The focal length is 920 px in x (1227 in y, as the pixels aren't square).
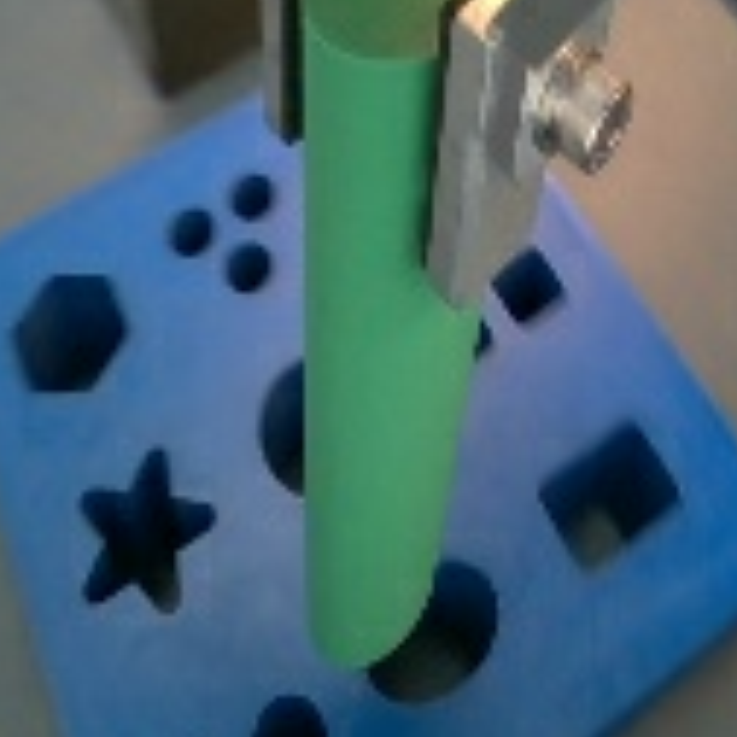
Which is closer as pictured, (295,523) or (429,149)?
(429,149)

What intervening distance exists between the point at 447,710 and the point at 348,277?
165 mm

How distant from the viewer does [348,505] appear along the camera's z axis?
0.619ft

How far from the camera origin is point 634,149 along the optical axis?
1.443 ft

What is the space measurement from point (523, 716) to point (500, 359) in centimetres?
9.6

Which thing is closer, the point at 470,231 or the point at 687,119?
the point at 470,231

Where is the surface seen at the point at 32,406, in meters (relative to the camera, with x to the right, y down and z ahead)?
(-0.119, 0.010, 0.319)

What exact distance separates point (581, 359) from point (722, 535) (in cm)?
6.5

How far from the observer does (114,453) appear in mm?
312

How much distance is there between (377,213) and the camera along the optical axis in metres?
0.13

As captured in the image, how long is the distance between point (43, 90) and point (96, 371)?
0.14m

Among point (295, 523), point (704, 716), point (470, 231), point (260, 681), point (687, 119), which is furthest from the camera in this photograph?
point (687, 119)

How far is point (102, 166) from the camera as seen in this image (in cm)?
43.0

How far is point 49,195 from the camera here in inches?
16.63

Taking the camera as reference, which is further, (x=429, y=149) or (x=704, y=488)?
(x=704, y=488)

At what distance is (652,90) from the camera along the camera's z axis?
45.6cm

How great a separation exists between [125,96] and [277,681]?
259 mm

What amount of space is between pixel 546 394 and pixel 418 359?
0.18m

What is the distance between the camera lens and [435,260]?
4.99 inches

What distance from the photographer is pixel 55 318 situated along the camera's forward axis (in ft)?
1.15

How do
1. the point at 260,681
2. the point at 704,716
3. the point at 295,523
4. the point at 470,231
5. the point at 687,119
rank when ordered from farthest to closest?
the point at 687,119 > the point at 704,716 > the point at 295,523 > the point at 260,681 > the point at 470,231

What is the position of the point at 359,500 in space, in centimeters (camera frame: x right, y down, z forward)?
(-0.2, 2.0, 18.6)

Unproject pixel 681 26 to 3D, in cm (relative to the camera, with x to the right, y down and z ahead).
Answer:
(16.1, -13.3, 47.6)
